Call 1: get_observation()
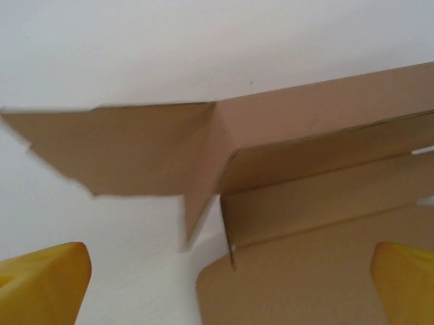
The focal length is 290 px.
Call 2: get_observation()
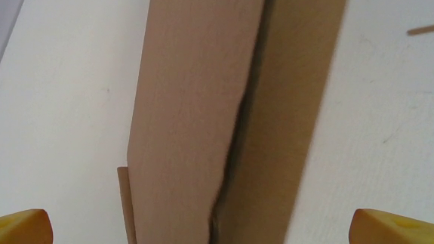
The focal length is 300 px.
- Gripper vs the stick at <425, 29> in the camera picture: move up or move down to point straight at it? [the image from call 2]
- Up
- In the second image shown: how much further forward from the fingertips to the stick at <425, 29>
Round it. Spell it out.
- Fifteen centimetres
